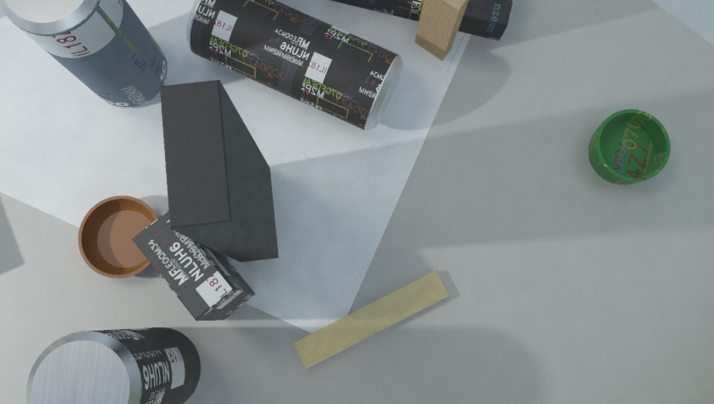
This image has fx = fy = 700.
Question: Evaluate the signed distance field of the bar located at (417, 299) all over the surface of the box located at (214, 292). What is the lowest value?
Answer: ~1.6 in

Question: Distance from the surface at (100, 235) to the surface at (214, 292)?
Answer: ~5.0 in

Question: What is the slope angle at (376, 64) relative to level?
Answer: ~16 degrees

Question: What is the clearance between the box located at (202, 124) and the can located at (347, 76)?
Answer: ~1.8 in

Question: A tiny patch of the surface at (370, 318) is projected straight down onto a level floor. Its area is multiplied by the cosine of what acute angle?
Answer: ~0 degrees

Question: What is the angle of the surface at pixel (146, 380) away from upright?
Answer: ~0 degrees

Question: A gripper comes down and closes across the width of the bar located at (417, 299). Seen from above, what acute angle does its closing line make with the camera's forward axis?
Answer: ~27 degrees

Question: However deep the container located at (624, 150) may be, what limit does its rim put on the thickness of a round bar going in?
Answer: ~1.7 in

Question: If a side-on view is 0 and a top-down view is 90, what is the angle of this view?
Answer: ~81 degrees

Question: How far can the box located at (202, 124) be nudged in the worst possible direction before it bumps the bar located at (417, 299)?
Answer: ~2.1 in

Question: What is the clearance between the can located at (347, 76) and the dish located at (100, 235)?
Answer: ~4.0 in

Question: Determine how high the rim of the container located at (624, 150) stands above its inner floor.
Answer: ~0.7 in

